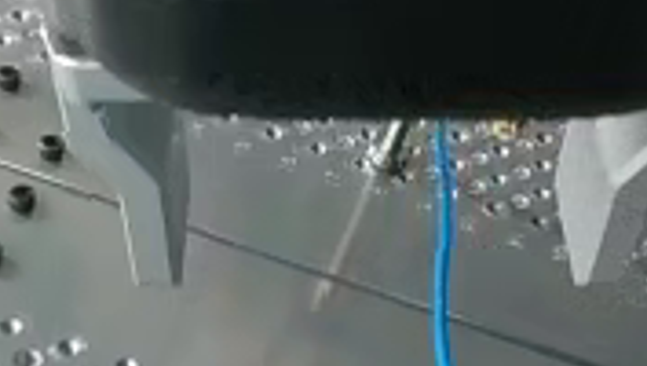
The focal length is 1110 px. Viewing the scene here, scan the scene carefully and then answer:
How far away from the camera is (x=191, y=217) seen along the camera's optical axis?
16.53 inches

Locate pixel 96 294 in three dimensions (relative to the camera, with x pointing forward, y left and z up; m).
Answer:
(0.380, 0.078, -0.038)

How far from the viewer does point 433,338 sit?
0.41 metres

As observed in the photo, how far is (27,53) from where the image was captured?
0.46 meters

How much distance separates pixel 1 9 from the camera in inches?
18.80

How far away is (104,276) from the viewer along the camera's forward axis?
1.270 feet

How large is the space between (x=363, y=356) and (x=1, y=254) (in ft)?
0.43

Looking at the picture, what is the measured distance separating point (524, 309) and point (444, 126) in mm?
104

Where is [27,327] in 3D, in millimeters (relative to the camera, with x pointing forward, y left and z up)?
(362, 97, -47)

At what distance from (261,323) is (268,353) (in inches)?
0.51

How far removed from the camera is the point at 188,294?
39.1 cm

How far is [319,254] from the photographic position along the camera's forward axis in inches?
16.73

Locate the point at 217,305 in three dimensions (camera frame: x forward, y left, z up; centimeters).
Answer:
(39.1, 3.8, -4.3)

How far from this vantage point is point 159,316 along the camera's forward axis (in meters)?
0.38

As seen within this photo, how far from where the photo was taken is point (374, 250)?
435 millimetres

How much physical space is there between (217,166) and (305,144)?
4.4 centimetres
